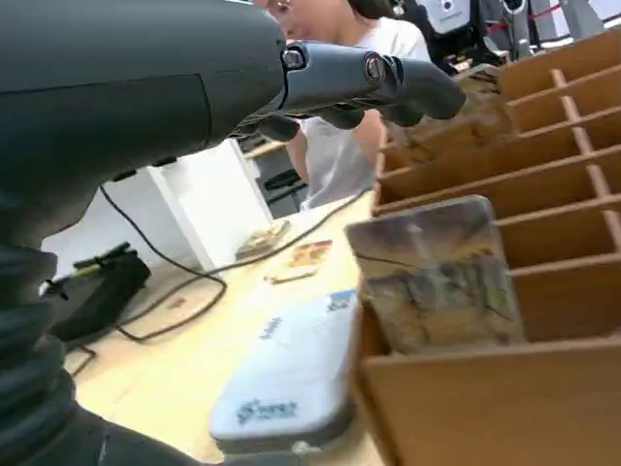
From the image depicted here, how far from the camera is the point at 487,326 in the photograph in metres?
0.152

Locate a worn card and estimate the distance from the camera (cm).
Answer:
(433, 278), 15.3 cm

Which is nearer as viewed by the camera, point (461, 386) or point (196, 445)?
point (461, 386)

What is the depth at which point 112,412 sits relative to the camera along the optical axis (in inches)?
13.41

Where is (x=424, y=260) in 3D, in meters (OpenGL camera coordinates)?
(0.042, -0.010, -0.152)

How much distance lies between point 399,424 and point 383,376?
2.4 cm

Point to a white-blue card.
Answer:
[287, 373]

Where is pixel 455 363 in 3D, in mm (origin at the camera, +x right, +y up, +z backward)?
(49, -44, -136)

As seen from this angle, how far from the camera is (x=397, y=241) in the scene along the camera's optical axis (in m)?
0.153

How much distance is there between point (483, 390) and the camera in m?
0.136

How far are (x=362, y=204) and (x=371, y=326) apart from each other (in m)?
0.402

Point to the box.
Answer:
[608, 194]

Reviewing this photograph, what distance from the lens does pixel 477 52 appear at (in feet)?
5.331

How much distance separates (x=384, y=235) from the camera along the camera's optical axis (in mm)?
155

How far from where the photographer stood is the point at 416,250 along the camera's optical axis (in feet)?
0.496

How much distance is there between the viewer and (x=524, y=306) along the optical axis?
0.146m

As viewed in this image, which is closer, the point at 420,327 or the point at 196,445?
the point at 420,327

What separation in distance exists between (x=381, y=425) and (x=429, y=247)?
75mm
